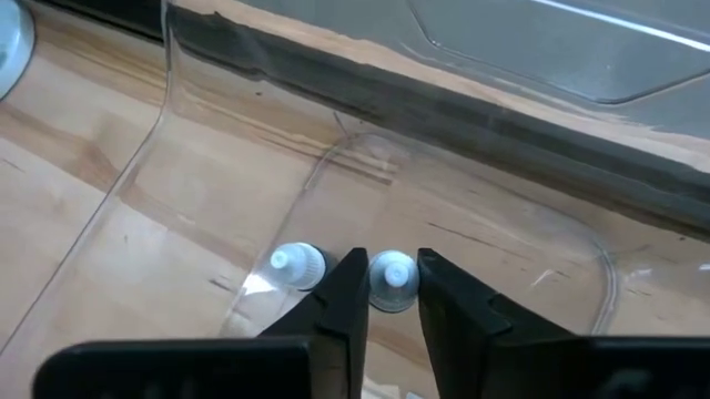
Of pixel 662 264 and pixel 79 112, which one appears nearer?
pixel 662 264

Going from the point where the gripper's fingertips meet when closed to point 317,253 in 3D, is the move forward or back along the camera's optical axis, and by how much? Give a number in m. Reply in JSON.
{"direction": "forward", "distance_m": 0.036}

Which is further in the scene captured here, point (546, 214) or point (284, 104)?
point (284, 104)

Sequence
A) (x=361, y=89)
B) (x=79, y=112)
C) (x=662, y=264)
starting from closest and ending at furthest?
(x=662, y=264) < (x=361, y=89) < (x=79, y=112)

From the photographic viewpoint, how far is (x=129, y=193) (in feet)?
0.664

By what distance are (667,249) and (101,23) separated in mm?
347

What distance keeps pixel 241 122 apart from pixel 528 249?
161 millimetres

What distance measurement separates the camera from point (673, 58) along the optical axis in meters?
0.167

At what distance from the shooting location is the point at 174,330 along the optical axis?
17.7cm

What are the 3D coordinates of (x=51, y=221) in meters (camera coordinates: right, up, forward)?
(-0.179, -0.012, 0.207)

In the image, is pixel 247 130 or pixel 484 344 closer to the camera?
pixel 484 344

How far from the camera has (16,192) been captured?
0.217m

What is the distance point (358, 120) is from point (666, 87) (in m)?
0.144

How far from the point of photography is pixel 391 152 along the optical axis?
17.9 centimetres

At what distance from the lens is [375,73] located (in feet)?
0.600

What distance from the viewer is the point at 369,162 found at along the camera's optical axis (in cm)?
18.0

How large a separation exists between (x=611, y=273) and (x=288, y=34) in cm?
19.5

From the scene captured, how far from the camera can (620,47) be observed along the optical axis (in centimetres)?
17.3

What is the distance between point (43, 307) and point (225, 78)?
0.529ft

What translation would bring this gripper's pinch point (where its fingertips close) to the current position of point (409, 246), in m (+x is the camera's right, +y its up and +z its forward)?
(0.014, -0.003, 0.057)

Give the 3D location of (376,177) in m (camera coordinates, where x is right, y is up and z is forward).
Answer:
(0.009, 0.011, 0.177)

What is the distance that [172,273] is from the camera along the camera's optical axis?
0.606ft

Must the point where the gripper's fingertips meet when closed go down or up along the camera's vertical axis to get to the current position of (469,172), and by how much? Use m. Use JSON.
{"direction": "up", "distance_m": 0.032}

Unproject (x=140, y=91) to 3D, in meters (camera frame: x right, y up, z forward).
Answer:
(-0.135, 0.068, 0.220)

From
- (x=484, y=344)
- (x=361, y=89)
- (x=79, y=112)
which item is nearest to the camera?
(x=484, y=344)

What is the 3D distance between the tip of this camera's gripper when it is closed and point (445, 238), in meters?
0.062

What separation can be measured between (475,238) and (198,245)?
138 millimetres
